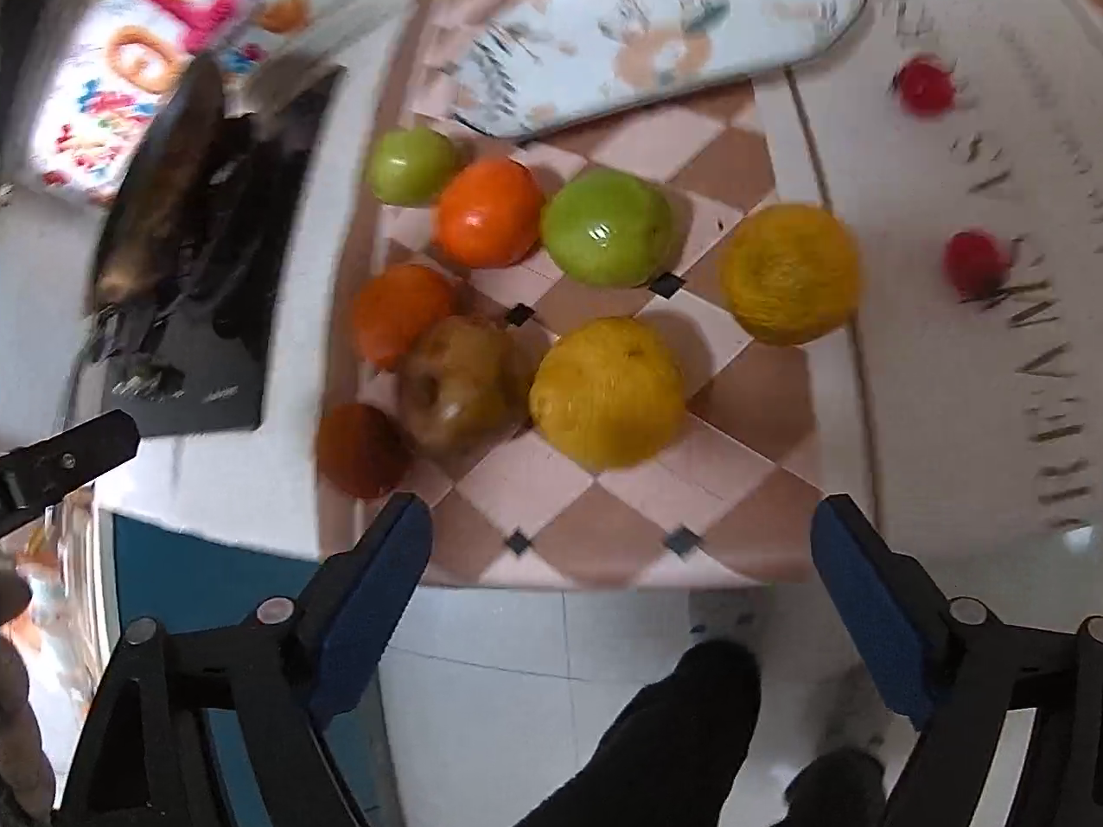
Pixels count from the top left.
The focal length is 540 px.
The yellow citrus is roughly 0.06 m across.
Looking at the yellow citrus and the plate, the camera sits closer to the yellow citrus.
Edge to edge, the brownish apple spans 0.06 m.
